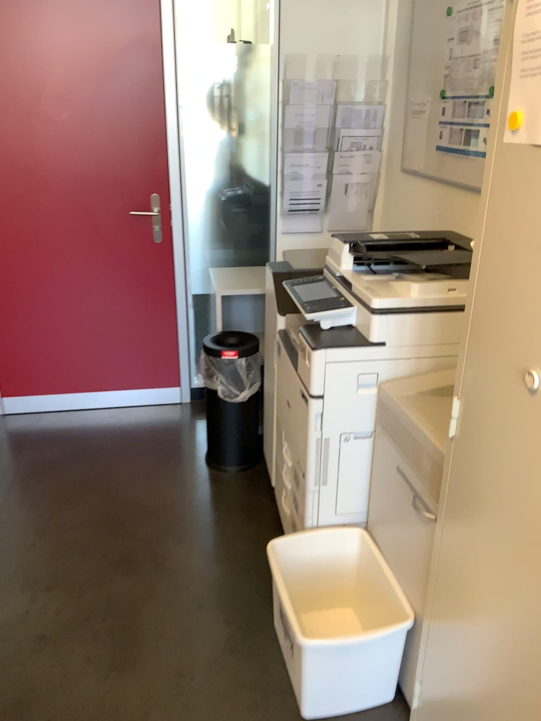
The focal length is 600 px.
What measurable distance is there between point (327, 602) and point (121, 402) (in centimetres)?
179

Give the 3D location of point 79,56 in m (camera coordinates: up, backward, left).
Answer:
(1.32, -2.68, 0.85)

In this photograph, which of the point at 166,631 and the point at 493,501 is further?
the point at 166,631

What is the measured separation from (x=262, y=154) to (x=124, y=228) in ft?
2.57

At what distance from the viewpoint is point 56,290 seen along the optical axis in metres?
3.05

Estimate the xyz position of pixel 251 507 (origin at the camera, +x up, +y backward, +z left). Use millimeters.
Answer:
(-644, -2504, 77)

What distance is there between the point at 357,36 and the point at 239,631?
102 inches

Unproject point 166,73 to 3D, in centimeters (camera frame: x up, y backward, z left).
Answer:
(129, -276, 47)

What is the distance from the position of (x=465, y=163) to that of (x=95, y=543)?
195 centimetres

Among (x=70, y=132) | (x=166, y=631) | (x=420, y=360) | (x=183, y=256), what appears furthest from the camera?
(x=183, y=256)

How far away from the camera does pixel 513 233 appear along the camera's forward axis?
966 mm

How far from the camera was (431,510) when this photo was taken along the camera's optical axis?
1.41 m

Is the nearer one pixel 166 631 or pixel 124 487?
pixel 166 631

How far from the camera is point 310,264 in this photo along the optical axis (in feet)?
7.53

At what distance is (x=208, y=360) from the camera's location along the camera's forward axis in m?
2.69

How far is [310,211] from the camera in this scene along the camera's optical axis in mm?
3061

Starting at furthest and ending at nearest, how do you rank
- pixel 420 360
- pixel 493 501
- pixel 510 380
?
pixel 420 360, pixel 493 501, pixel 510 380

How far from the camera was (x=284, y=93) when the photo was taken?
2855 millimetres

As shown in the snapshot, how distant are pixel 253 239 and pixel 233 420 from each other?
108 cm

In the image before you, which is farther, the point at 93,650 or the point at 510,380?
the point at 93,650

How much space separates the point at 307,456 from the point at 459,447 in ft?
2.25

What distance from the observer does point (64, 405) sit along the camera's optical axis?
10.8 ft

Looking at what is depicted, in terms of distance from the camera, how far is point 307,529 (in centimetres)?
194
